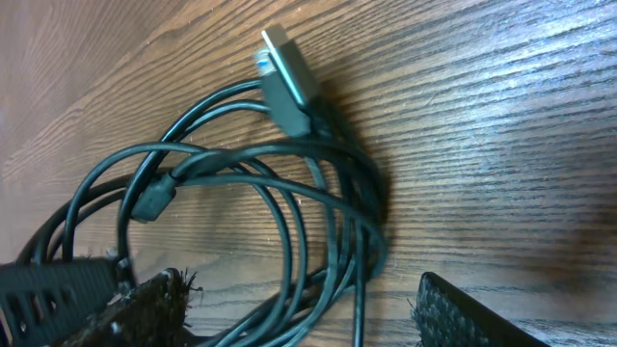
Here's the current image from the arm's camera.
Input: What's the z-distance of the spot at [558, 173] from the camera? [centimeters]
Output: Approximately 9.4 centimeters.
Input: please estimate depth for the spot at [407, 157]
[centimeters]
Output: Approximately 12.2 centimeters.
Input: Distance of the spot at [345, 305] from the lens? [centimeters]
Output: Approximately 14.7 centimeters.
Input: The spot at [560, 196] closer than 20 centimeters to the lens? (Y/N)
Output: Y.
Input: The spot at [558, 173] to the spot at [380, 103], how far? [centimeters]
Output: Approximately 6.3 centimeters.
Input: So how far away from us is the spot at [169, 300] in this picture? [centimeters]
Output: Approximately 7.9 centimeters.
